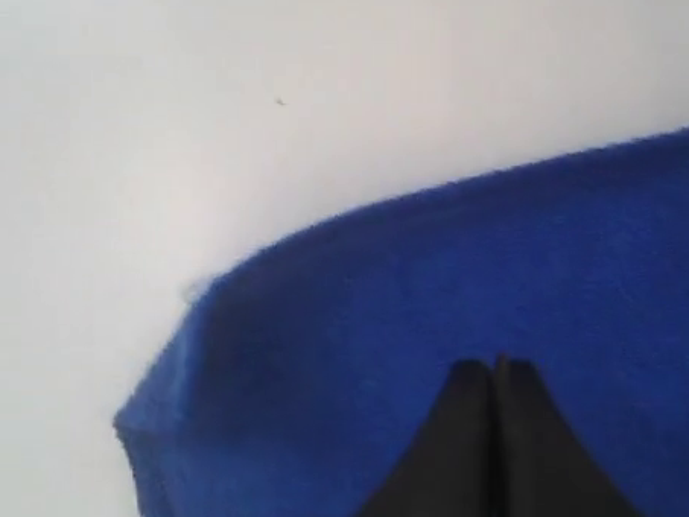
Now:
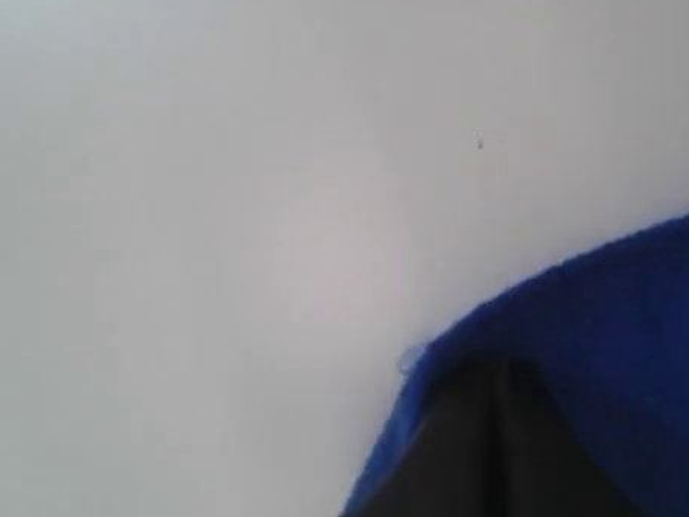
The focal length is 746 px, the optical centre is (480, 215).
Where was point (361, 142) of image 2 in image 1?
[196, 97]
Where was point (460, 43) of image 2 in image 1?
[295, 26]
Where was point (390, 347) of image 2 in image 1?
[200, 280]
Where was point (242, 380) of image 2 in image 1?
[58, 296]
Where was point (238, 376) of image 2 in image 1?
[54, 292]
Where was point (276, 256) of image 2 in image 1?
[104, 188]
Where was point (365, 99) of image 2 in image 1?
[205, 61]
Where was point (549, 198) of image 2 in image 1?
[356, 168]
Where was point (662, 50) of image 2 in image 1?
[461, 60]
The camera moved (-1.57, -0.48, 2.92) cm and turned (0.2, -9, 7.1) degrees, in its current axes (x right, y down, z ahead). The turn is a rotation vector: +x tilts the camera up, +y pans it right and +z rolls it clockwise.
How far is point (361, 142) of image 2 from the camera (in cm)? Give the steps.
Match in image 1: (196, 97)
Lens distortion: small
Corrected for the turn = (196, 97) rotated by (-0.2, 9, -7.1) degrees = (312, 132)
Shift in x = 312 - 361 = -49 px
Pixels from centre = 312 - 480 = -168 px
Depth = (focal length * move right - pixels from centre * move ahead) / shift = (746 * (-1.57) - (-168) * 2.92) / (-49) = (-1171.22 - (-490.56)) / (-49) = -680.66 / (-49) = 13.9 cm
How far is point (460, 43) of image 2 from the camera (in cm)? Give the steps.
Match in image 1: (295, 26)
Lens distortion: small
Corrected for the turn = (295, 26) rotated by (-0.2, 9, -7.1) degrees = (395, 51)
Shift in x = 395 - 460 = -65 px
Pixels from centre = 395 - 480 = -85 px
Depth = (focal length * move right - pixels from centre * move ahead) / shift = (746 * (-1.57) - (-85) * 2.92) / (-65) = (-1171.22 - (-248.2)) / (-65) = -923.02 / (-65) = 14.2 cm
